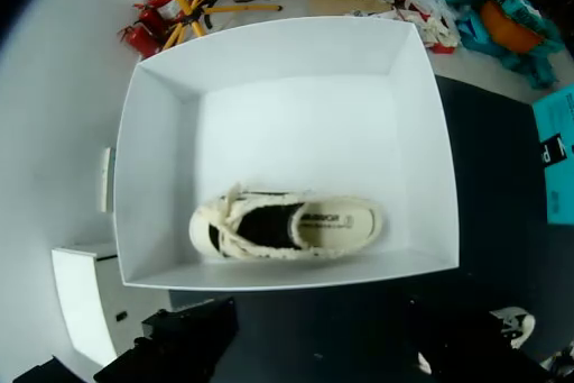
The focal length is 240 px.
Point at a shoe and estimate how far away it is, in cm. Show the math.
Location: (242, 224)
Edges: (282, 258), (288, 193)
Size in the image = sqrt((288 - 282)^2 + (258 - 193)^2) = 65 px
Physical size: about 7.4 cm
Distance from the camera = focal length * physical size / size in the image = 240 * 7.4 / 65 = 27.3 cm
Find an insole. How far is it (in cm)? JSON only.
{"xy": [332, 224], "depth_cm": 31.5}
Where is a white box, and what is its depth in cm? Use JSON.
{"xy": [317, 105], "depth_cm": 34.0}
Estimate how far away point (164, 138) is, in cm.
29.6
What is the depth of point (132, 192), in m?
0.230
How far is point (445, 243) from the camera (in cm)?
22.7
